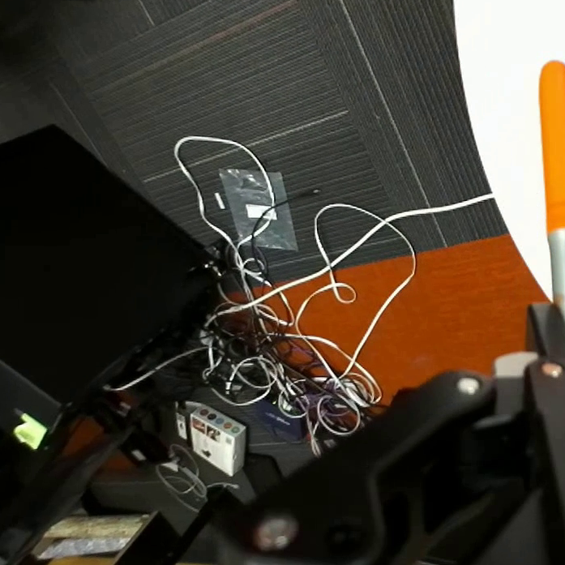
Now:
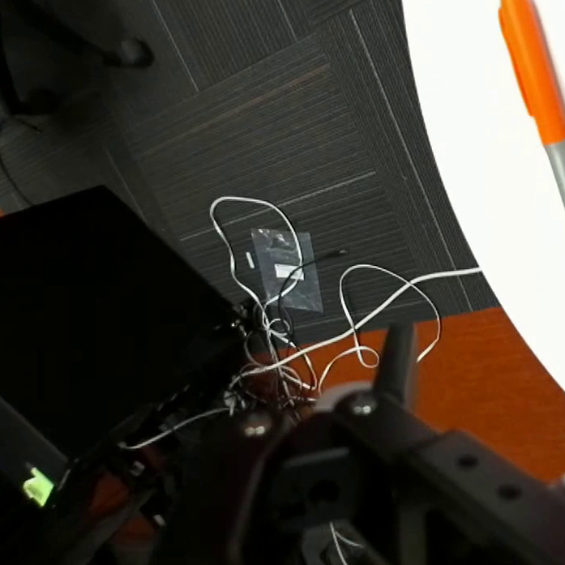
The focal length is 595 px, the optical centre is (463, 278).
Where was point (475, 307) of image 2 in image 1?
[449, 243]
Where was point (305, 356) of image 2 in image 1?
[280, 294]
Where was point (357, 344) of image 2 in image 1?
[333, 281]
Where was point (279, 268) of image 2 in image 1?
[250, 209]
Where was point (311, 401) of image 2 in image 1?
[288, 337]
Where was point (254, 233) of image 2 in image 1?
[223, 173]
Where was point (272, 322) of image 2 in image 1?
[246, 262]
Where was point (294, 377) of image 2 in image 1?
[271, 314]
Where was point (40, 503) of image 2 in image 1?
[33, 447]
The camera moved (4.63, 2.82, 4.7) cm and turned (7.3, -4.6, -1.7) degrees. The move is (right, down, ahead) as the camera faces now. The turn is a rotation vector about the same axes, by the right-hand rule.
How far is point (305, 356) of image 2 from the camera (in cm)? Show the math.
Same point in image 1: (280, 294)
Lens distortion: small
Without the rotation = (280, 294) rotated by (-7.3, 4.6, 1.7) degrees = (328, 365)
Parallax in x = 328 - 305 = 23 px
Pixels from centre = 328 - 463 = -135 px
Depth = (focal length · move right - pixels from centre · move ahead) / parallax = (595 · 4.63 - (-135) · 4.7) / 23 = (2754.85 - (-634.5)) / 23 = 3389.35 / 23 = 147.4 cm
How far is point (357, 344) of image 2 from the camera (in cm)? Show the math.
Same point in image 1: (333, 281)
Lens distortion: small
Without the rotation = (333, 281) rotated by (-7.3, 4.6, 1.7) degrees = (380, 354)
Parallax in x = 380 - 357 = 23 px
Pixels from centre = 380 - 463 = -83 px
Depth = (focal length · move right - pixels from centre · move ahead) / parallax = (595 · 4.63 - (-83) · 4.7) / 23 = (2754.85 - (-390.1)) / 23 = 3144.95 / 23 = 136.7 cm
